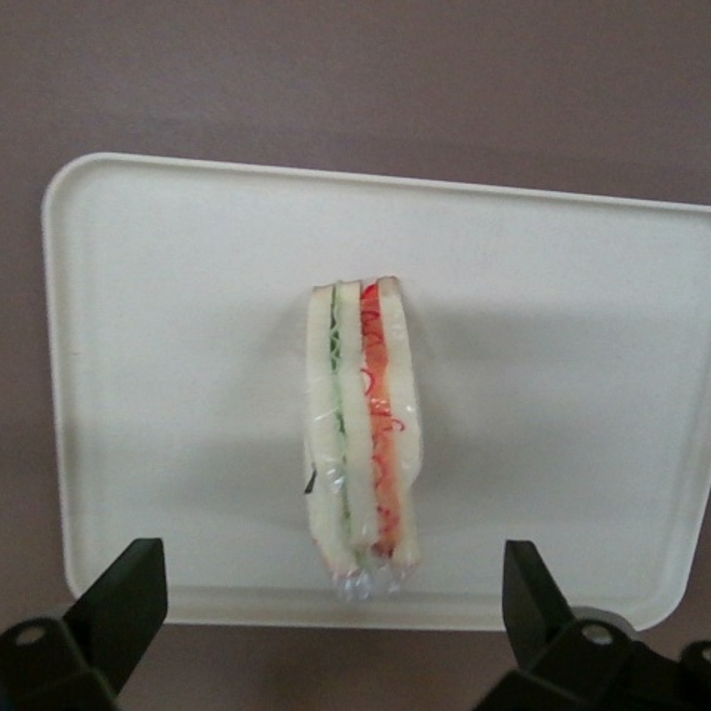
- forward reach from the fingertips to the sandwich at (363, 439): 9.2 centimetres
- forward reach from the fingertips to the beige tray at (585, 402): 17.2 centimetres
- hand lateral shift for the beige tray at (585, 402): right 13.2 centimetres
